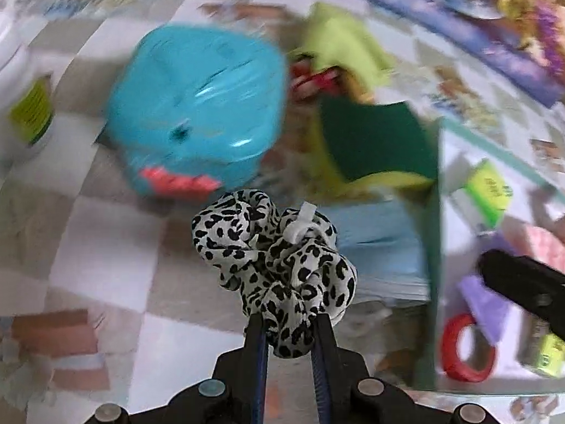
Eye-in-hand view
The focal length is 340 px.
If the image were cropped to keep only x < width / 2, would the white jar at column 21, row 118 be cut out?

no

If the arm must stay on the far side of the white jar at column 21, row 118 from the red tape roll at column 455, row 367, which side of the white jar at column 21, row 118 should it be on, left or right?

left

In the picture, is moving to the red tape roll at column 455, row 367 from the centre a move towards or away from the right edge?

towards

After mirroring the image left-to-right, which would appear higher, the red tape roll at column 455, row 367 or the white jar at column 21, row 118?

the white jar

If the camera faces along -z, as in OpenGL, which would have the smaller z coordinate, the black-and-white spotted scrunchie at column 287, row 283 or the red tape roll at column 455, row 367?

the red tape roll

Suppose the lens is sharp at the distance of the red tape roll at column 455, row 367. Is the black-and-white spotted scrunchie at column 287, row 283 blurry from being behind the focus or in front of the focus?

in front of the focus

